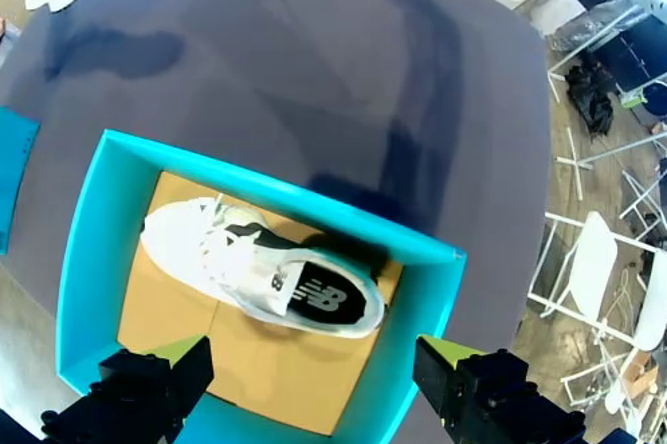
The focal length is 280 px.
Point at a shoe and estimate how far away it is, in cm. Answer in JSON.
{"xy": [219, 248], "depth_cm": 26.9}
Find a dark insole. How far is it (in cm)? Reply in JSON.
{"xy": [326, 298], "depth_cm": 30.4}
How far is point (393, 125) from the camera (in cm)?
37.1
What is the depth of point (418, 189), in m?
0.366
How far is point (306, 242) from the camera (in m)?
0.353
